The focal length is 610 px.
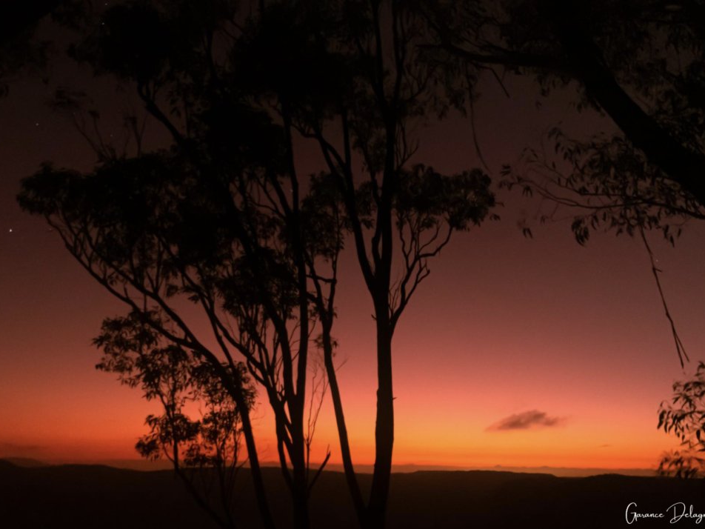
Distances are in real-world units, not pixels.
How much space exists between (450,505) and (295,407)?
45448 millimetres

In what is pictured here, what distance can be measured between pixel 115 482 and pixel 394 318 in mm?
63988

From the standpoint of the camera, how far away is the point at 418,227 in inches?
537

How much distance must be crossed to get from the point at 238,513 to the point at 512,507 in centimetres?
2316

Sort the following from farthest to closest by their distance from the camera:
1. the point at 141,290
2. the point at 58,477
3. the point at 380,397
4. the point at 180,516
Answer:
1. the point at 58,477
2. the point at 180,516
3. the point at 141,290
4. the point at 380,397

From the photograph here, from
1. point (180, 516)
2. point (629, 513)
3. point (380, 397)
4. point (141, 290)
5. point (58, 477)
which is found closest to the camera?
point (380, 397)

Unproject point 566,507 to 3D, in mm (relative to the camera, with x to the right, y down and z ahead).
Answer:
(15968, 18143, 45577)

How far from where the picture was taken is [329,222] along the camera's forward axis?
1454 centimetres

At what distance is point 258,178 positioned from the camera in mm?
13428

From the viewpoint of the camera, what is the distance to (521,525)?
44.9 meters

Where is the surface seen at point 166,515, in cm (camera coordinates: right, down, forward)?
(-1658, 2240, 5414)

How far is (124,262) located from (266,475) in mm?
57201

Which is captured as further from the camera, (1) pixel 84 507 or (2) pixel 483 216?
(1) pixel 84 507

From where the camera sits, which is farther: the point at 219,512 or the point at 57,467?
the point at 57,467

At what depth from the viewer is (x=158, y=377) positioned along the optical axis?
53.3ft

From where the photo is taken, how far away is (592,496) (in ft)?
153

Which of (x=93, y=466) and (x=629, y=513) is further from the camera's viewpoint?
(x=93, y=466)

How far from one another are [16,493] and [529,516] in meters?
50.6

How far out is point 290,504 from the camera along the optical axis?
5298 centimetres

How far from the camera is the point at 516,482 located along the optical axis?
52.7 metres

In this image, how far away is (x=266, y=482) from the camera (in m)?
60.6

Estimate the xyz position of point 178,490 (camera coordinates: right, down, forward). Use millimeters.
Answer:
(-17432, 22530, 60535)

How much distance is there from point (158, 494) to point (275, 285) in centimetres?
5310
